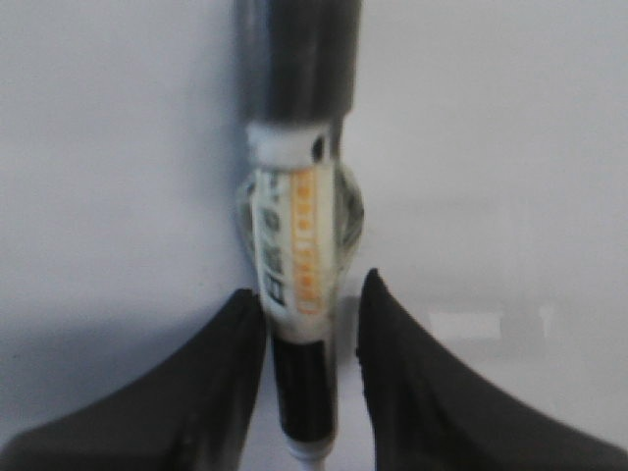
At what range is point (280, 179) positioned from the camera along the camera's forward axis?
10.1cm

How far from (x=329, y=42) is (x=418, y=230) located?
0.054 m

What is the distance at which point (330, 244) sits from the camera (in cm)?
10.7

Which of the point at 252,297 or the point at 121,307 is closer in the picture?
the point at 252,297

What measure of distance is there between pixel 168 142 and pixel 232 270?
3.8 cm

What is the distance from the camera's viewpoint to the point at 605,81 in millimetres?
114

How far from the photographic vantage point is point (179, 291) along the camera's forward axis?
0.135m

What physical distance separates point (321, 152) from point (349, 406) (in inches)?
3.36

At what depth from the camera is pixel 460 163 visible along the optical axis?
4.77 inches

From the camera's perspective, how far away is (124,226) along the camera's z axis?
0.127 metres

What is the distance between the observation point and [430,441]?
0.070 meters

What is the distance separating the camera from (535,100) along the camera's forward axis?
0.380 feet

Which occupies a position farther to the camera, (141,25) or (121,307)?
(121,307)

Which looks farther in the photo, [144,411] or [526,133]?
[526,133]

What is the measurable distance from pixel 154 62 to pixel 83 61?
0.016 metres

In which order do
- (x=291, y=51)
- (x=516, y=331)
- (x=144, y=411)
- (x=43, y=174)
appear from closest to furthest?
(x=144, y=411), (x=291, y=51), (x=43, y=174), (x=516, y=331)

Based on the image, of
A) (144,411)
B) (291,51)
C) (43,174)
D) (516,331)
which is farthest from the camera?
(516,331)

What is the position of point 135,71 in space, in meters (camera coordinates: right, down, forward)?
(-0.041, -0.033, 0.111)

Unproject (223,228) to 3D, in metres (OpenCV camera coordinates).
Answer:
(-0.024, 0.004, 0.127)

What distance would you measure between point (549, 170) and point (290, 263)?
0.070 m

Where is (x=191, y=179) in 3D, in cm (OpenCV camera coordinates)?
(-3.1, -0.9, 12.2)

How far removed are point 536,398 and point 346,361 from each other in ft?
0.204

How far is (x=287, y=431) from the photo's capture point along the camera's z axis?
12.2 centimetres
